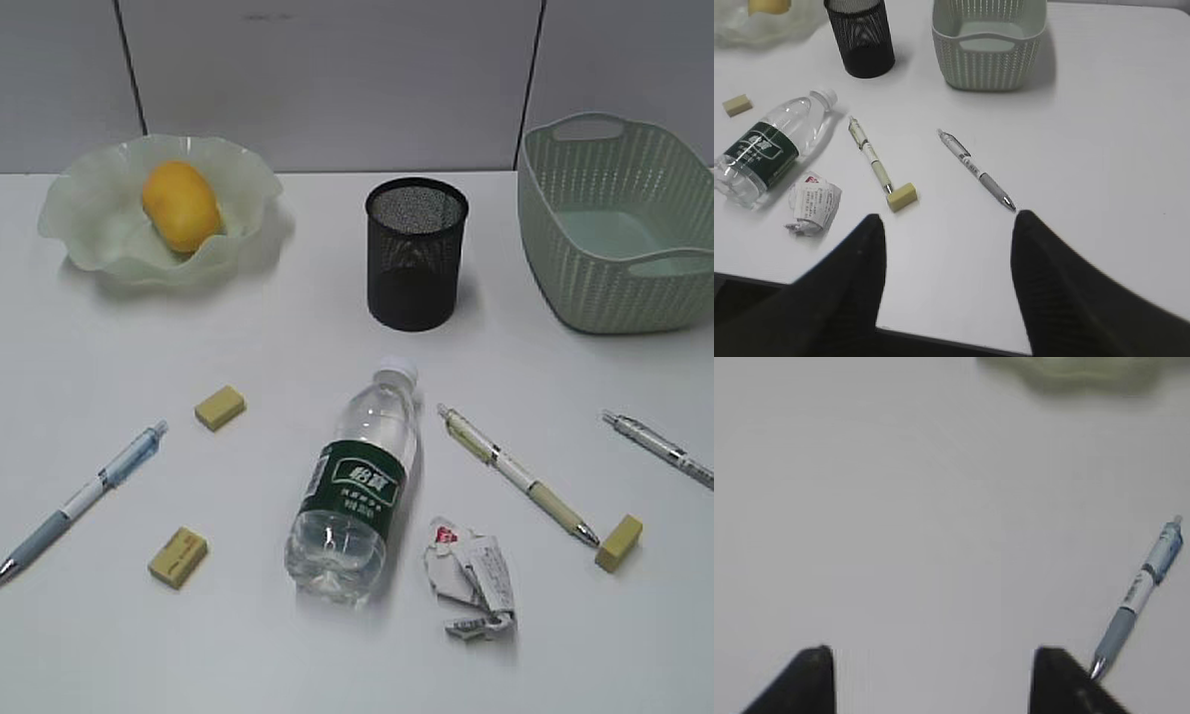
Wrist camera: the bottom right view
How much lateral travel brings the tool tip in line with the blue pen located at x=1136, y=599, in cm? That's 13.3 cm right.
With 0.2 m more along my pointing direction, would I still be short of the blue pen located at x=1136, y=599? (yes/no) yes
